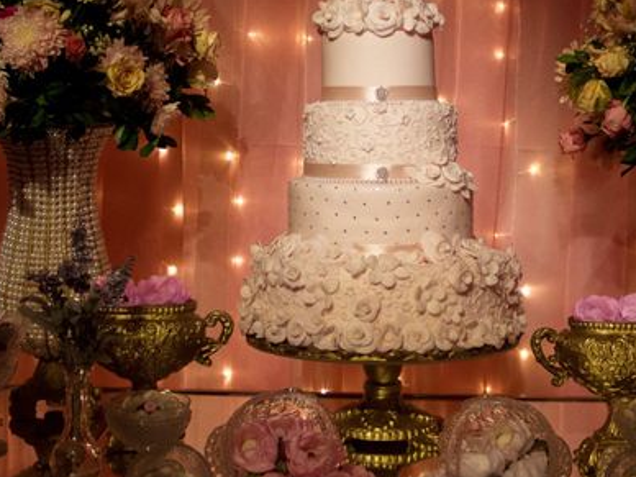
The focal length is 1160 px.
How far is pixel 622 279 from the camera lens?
2.58m

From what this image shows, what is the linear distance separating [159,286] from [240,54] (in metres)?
0.68

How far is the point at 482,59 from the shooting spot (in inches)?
100

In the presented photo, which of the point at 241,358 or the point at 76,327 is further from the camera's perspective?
the point at 241,358

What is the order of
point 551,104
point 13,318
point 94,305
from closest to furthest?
point 94,305, point 13,318, point 551,104

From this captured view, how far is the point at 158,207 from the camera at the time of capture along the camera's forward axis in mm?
2595

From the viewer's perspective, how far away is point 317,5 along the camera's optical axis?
2526 mm

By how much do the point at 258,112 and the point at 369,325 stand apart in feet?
2.67

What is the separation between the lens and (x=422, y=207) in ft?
6.48

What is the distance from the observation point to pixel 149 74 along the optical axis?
205 centimetres

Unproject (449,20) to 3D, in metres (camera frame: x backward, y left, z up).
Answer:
(-2.53, -0.29, 0.48)

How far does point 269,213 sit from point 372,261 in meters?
0.70

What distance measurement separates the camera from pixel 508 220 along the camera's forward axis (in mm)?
2559

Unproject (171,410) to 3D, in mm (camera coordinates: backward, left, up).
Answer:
(-1754, 219, -258)

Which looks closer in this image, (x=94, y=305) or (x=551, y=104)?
(x=94, y=305)

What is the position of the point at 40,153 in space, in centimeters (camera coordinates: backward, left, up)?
(-212, 50, 16)

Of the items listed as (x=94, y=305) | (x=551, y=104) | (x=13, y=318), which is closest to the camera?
(x=94, y=305)

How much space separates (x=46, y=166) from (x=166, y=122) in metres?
0.24

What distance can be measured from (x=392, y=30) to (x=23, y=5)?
62 centimetres

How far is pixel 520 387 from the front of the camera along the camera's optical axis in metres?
2.58

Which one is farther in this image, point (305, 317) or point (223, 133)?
point (223, 133)

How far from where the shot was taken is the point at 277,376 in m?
2.62

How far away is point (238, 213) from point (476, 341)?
82cm
